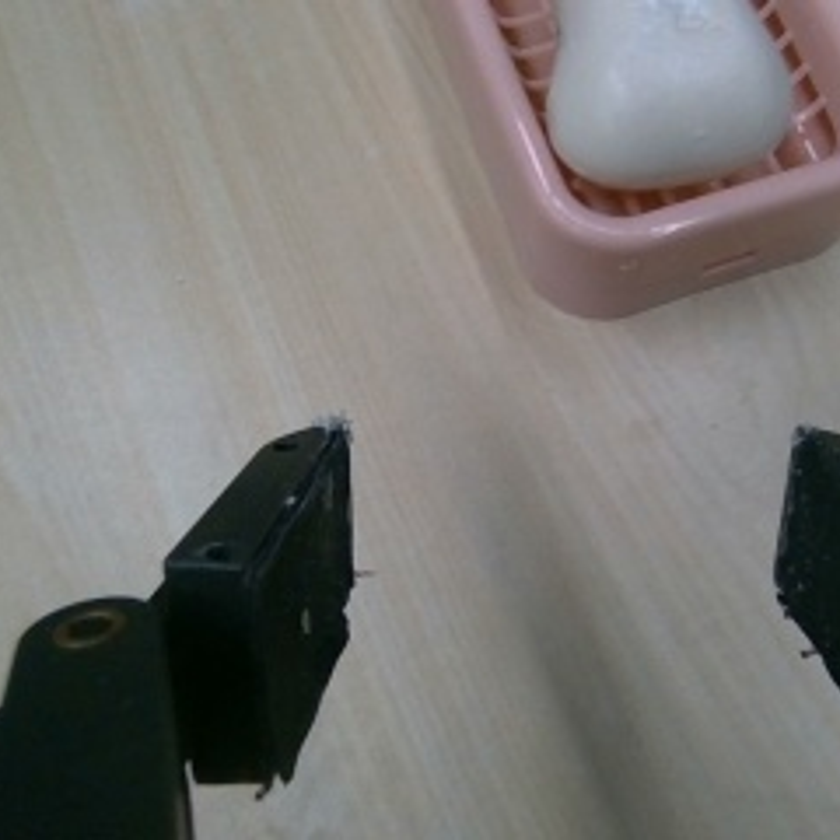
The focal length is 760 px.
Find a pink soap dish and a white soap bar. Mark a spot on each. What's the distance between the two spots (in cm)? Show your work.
Pink soap dish: at (624, 253), depth ≈ 15.8 cm
White soap bar: at (670, 85), depth ≈ 15.0 cm
Offset in the image plane ≈ 3.2 cm
Depth offset = 15.8 - 15.0 = 0.8 cm
Distance = √(offset in the image plane² + depth offset²) = √(3.2² + 0.8²) = 3.3 cm
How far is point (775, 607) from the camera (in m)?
0.169
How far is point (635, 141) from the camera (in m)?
0.153
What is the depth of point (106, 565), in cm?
17.3
